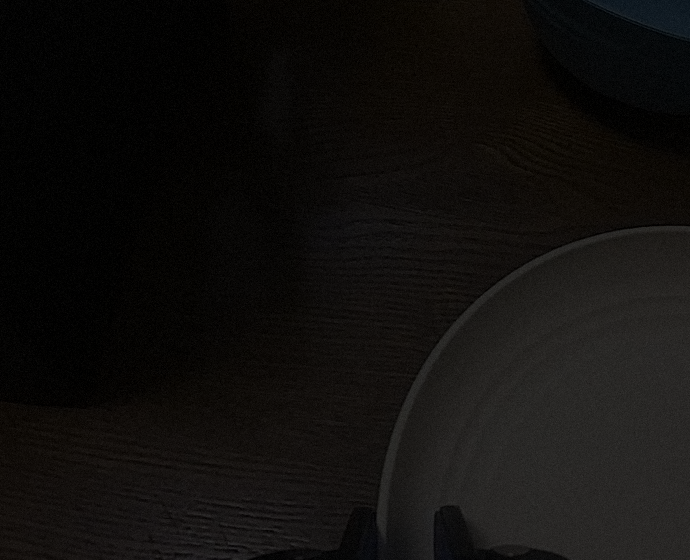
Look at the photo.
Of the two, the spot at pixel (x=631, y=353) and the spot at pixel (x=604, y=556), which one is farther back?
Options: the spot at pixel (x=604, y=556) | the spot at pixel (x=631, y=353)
the spot at pixel (x=631, y=353)
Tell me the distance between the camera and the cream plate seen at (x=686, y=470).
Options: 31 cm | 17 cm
17 cm
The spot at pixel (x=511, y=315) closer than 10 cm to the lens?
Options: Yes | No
No
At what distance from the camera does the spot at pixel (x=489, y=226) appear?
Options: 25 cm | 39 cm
25 cm
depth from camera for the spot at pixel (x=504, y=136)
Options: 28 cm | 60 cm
28 cm
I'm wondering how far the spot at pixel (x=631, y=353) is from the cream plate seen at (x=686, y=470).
4 cm
